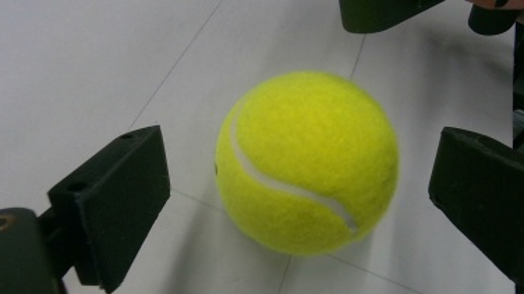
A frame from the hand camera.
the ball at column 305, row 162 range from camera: 8.5 centimetres
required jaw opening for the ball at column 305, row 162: 5.9 centimetres
